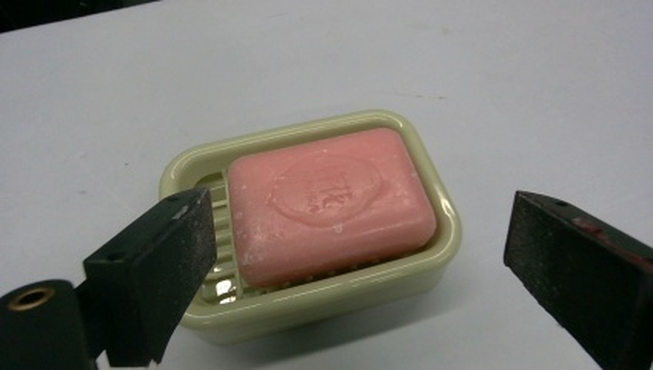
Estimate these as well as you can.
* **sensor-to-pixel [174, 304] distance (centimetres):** 7.2
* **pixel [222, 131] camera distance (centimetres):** 20.6
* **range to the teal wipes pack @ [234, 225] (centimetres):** not in this picture
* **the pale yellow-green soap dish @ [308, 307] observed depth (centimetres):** 12.7
